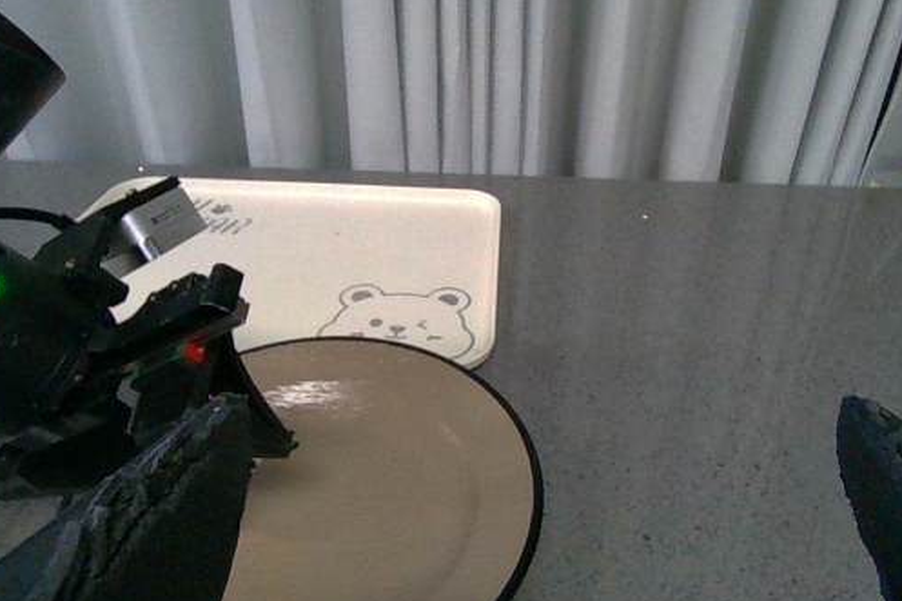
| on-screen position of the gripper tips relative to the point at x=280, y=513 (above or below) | Above. |
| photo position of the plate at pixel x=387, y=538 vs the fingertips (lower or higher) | Lower. |
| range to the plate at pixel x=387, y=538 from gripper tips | 281 mm. |
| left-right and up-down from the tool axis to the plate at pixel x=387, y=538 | Left: 49 mm / down: 226 mm. |
